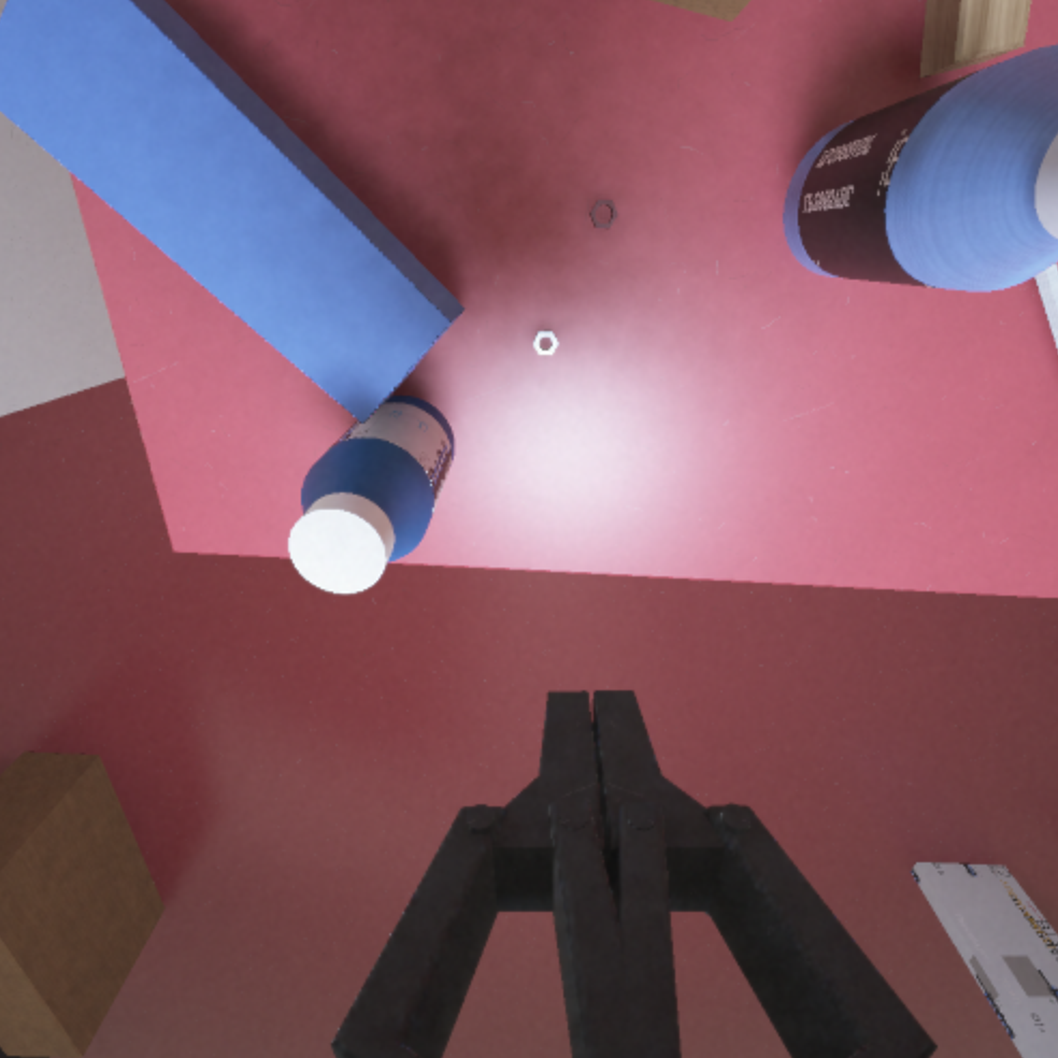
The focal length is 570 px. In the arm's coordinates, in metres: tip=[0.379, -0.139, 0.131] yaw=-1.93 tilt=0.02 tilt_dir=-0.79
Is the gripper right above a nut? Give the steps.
Nut: at (540, 349)
Where the gripper would land: (558, 458)
Error right in the image: about -0.008 m
Error up in the image: about 0.053 m
Image right, in the arm's axes = (cos(yaw), sin(yaw)) = (cos(-1.93), sin(-1.93)) = (-0.352, -0.936)
Image up, in the arm's axes = (-sin(yaw), cos(yaw)) = (0.936, -0.352)
Move = error right * image right + error up * image up = -0.008 * (-0.352, -0.936) + 0.053 * (0.936, -0.352) = (0.052, -0.011) m
Target = tip + move = (0.379, -0.139) + (0.052, -0.011) = (0.431, -0.150) m
Distance to move = sqrt(0.052^2 + (-0.011)^2) = 0.053 m
Lined up (within 0.02 m)? 0.053 >= 0.02, so no
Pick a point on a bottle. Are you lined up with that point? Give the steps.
Bottle: at (373, 495)
Where the gripper would land: (558, 458)
Error right in the image: about -0.065 m
Error up in the image: about 0.022 m, ignoring height (the point only appears below the landing spot because of the viewpoint)
Image right, in the arm's axes = (cos(yaw), sin(yaw)) = (cos(-1.93), sin(-1.93)) = (-0.352, -0.936)
Image up, in the arm's axes = (-sin(yaw), cos(yaw)) = (0.936, -0.352)
Move = error right * image right + error up * image up = -0.065 * (-0.352, -0.936) + 0.022 * (0.936, -0.352) = (0.043, 0.053) m
Target = tip + move = (0.379, -0.139) + (0.043, 0.053) = (0.422, -0.086) m
Distance to move = sqrt(0.043^2 + 0.053^2) = 0.068 m
Lined up (within 0.02 m)? 0.068 >= 0.02, so no
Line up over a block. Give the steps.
Block: at (211, 175)
Where the gripper would land: (558, 458)
Error right in the image: about -0.115 m
Error up in the image: about 0.115 m
Image right, in the arm's axes = (cos(yaw), sin(yaw)) = (cos(-1.93), sin(-1.93)) = (-0.352, -0.936)
Image up, in the arm's axes = (-sin(yaw), cos(yaw)) = (0.936, -0.352)
Move = error right * image right + error up * image up = -0.115 * (-0.352, -0.936) + 0.115 * (0.936, -0.352) = (0.148, 0.067) m
Target = tip + move = (0.379, -0.139) + (0.148, 0.067) = (0.527, -0.072) m
Distance to move = sqrt(0.148^2 + 0.067^2) = 0.162 m
Lined up before the move (within 0.02 m)? 0.162 >= 0.02, so no
